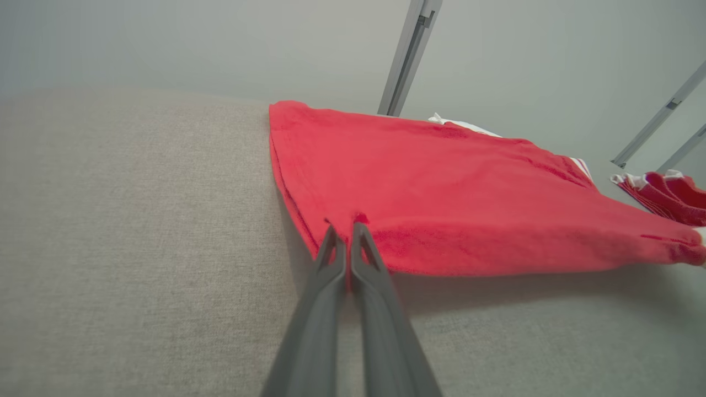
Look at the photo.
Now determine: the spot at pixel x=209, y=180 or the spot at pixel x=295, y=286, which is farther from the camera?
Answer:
the spot at pixel x=209, y=180
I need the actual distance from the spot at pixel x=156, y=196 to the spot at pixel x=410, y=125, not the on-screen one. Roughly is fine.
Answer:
11 inches
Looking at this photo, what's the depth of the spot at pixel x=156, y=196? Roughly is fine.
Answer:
7 inches
